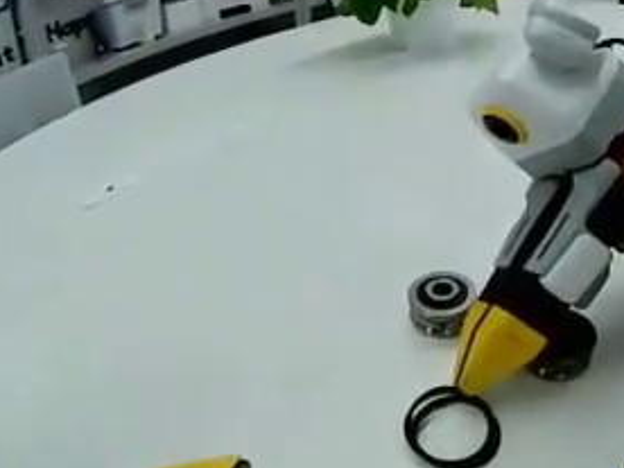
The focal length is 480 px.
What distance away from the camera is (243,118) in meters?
0.677

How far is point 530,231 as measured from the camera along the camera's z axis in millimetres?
237

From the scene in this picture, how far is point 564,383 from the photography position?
8.74 inches

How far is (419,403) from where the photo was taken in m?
0.231

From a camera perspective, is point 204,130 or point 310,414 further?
point 204,130

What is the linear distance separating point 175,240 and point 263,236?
0.088 metres

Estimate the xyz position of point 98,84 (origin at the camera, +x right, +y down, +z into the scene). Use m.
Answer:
(-1.204, -0.775, 2.340)

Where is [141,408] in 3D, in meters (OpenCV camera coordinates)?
(-0.111, 0.102, 0.272)

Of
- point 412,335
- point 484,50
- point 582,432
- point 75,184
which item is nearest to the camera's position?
point 582,432

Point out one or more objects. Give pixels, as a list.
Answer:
- ring (448,428)

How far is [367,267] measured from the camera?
340 millimetres

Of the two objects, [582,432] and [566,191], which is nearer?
[582,432]

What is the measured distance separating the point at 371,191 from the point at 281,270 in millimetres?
124

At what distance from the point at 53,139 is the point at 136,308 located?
67.2cm

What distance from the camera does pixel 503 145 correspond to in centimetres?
23.8

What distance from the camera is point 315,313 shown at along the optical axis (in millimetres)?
312

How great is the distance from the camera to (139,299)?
1.193ft

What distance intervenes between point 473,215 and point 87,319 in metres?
0.325
